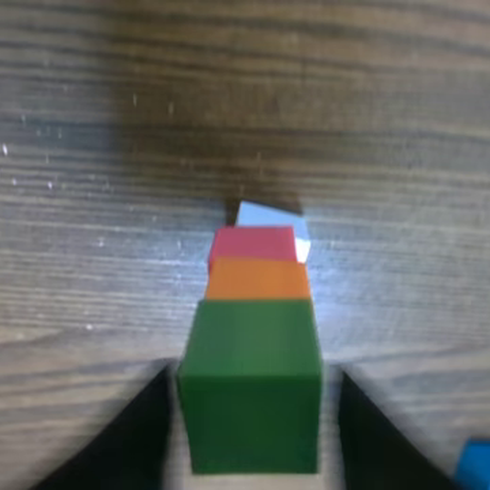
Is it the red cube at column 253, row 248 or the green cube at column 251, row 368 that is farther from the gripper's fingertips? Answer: The red cube.
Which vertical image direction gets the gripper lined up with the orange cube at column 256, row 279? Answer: Up.
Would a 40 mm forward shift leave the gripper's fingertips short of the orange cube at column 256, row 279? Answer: No.
